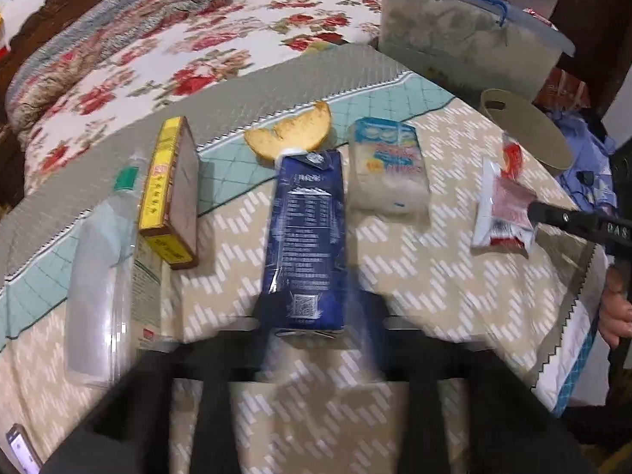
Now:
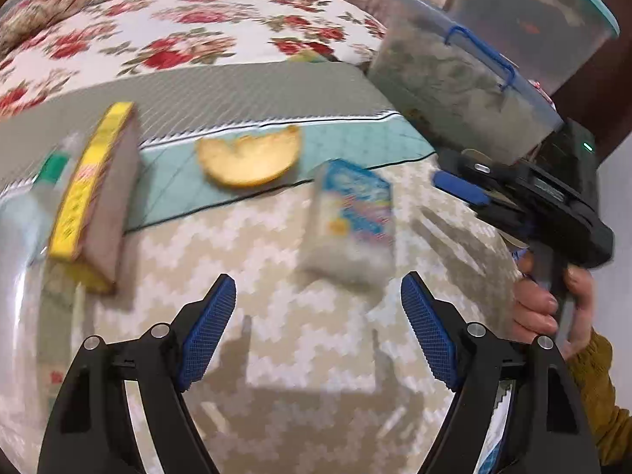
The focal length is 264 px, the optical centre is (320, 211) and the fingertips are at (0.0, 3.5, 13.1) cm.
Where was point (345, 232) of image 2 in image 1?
[379, 168]
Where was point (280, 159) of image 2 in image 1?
[317, 131]
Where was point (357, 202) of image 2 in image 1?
[386, 146]
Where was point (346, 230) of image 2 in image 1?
[380, 167]
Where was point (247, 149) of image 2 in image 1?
[287, 130]
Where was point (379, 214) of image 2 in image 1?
[407, 151]
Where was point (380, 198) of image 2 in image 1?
[407, 140]
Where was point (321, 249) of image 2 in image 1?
[362, 185]
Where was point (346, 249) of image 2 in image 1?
[384, 180]
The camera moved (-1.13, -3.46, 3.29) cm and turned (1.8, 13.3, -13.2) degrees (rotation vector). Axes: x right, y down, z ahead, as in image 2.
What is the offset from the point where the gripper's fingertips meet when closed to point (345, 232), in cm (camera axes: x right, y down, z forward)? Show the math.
Match in image 1: (379, 168)
Lens distortion: small
With the camera's turn undone = (379, 168) rotated by (-1.8, -13.3, 13.2) degrees = (324, 185)
Parallax in y = 185 - 232 = -47 px
Pixels from centre = 185 - 211 = -26 px
Depth = (focal length × move down - pixels from centre × move ahead) / parallax = (264 × (-3.46) - (-26) × 3.29) / (-47) = (-913.44 - (-85.54)) / (-47) = -827.9 / (-47) = 17.6 cm
Right of the camera = (x - centre x) × depth / focal length = (345 - 320) × 17.6 / 264 = 1.7 cm
Down from the camera = (y - centre y) × depth / focal length = (232 - 211) × 17.6 / 264 = 1.4 cm
From the fingertips = (right, down, depth) - fingertips = (1.7, 1.4, 17.6) - (0.0, 3.5, 13.1) = (1.7, -2.1, 4.5) cm
Would the fingertips close on that exact spot? no
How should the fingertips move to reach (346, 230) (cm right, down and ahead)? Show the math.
Match in image 1: (380, 167)
Lens distortion: small
With the camera's turn undone = (380, 167) rotated by (-1.8, -13.3, 13.2) degrees = (325, 184)
Parallax in y = 184 - 230 = -46 px
Pixels from centre = 184 - 211 = -27 px
Depth = (focal length × move down - pixels from centre × move ahead) / parallax = (264 × (-3.46) - (-27) × 3.29) / (-46) = (-913.44 - (-88.83)) / (-46) = -824.61 / (-46) = 17.9 cm
Right of the camera = (x - centre x) × depth / focal length = (346 - 320) × 17.9 / 264 = 1.8 cm
Down from the camera = (y - centre y) × depth / focal length = (230 - 211) × 17.9 / 264 = 1.3 cm
From the fingertips = (right, down, depth) - fingertips = (1.8, 1.3, 17.9) - (0.0, 3.5, 13.1) = (1.8, -2.2, 4.8) cm
Would the fingertips close on that exact spot? no
